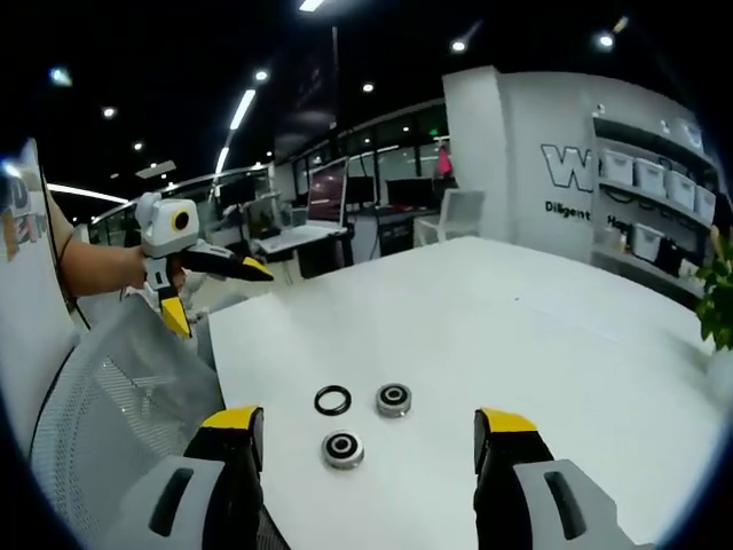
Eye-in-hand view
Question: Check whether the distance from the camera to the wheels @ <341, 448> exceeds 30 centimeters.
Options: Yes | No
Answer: No

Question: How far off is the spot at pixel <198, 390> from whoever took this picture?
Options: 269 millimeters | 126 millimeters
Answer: 269 millimeters

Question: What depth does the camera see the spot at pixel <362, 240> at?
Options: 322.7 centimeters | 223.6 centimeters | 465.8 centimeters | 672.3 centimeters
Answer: 223.6 centimeters

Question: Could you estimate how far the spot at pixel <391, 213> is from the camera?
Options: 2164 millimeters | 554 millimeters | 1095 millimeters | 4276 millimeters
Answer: 2164 millimeters

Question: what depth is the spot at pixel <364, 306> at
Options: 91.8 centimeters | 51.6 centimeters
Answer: 51.6 centimeters

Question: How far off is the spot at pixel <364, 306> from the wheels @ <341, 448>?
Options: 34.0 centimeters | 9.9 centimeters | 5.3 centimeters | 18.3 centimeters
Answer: 34.0 centimeters

